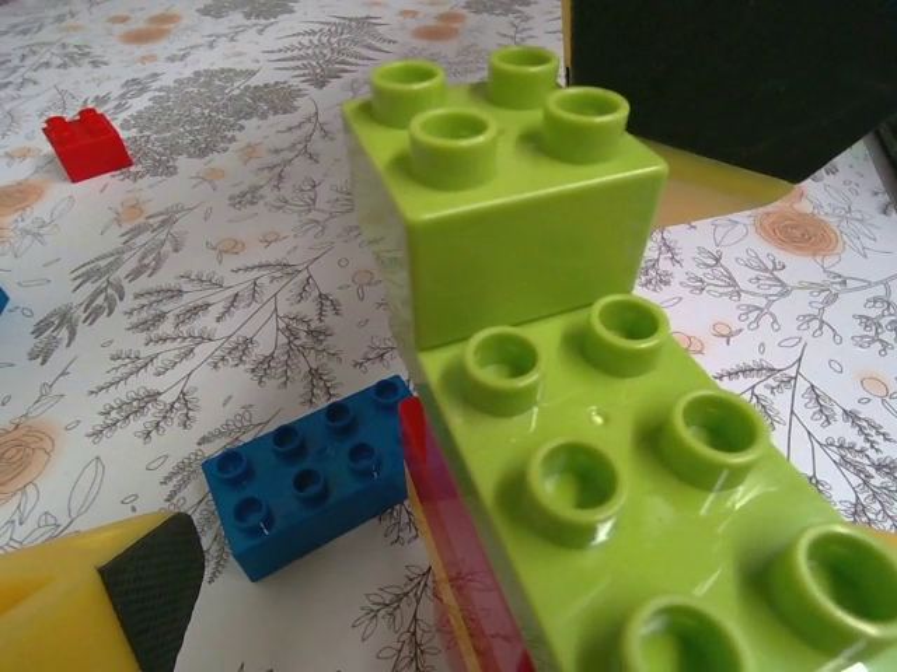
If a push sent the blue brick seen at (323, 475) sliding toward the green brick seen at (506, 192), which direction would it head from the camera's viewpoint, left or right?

right

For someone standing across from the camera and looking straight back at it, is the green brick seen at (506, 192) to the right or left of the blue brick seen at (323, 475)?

left

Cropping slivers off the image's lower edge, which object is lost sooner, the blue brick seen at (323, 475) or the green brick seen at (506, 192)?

the blue brick

